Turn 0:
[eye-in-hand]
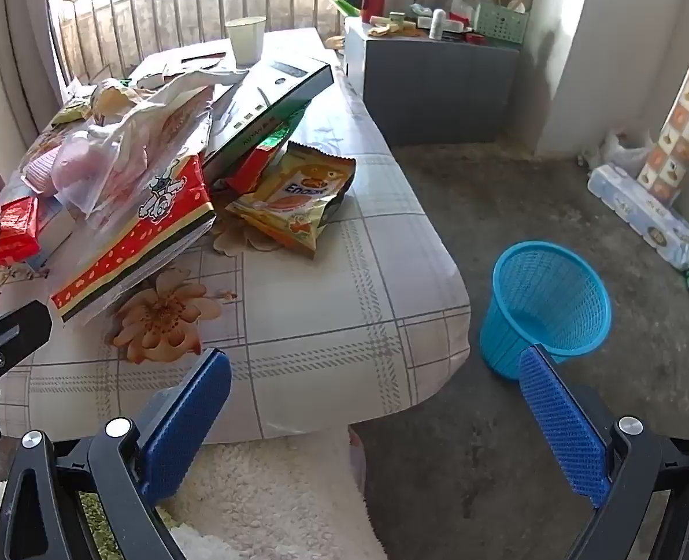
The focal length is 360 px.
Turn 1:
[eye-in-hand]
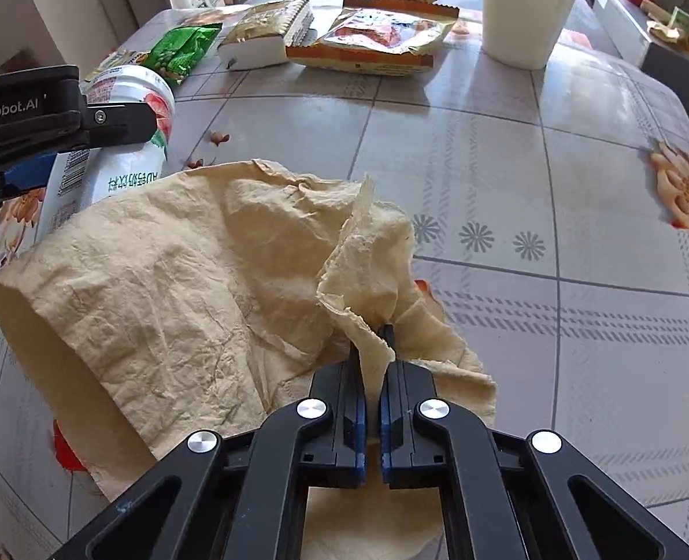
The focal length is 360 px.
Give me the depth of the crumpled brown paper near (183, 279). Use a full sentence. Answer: From the lens, the crumpled brown paper near (183, 279) is about 11.7 centimeters away.
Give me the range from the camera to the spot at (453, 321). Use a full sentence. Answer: In camera coordinates, the spot at (453, 321) has a depth of 12.9 centimeters.
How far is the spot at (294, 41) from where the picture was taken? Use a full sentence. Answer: The spot at (294, 41) appears at a camera distance of 20.4 centimeters.
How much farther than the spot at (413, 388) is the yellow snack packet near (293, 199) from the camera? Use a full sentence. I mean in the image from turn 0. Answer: Seen from the camera, the yellow snack packet near (293, 199) lies further off than the spot at (413, 388) by about 6.3 centimeters.
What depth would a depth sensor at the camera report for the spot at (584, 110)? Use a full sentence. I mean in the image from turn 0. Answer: The distance from the camera to the spot at (584, 110) is 101.6 centimeters.
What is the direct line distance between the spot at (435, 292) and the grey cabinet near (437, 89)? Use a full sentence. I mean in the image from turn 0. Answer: As the crow flies, the spot at (435, 292) to the grey cabinet near (437, 89) is 101.9 centimeters.
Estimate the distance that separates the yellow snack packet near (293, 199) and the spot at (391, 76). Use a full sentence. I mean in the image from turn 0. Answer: The yellow snack packet near (293, 199) and the spot at (391, 76) sit about 89.0 centimeters from each other.
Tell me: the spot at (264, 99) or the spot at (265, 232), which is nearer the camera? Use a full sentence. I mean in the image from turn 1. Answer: Of the spot at (264, 99) and the spot at (265, 232), the camera is closer to the spot at (265, 232).
